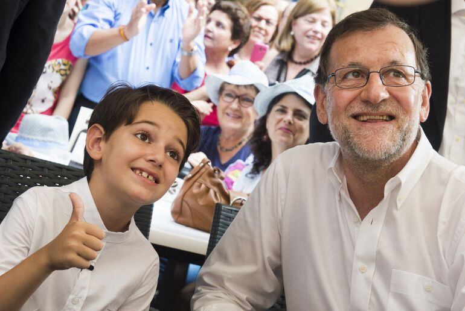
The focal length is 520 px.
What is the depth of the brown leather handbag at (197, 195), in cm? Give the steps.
Endpoints: (220, 170), (181, 224)
Physical size ≈ 30.9 cm
Apparent size = √((220 - 181)² + (224 - 170)²) = 67 px
Distance = focal length × physical size / apparent size = 520 × 30.9 / 67 = 239.8 cm
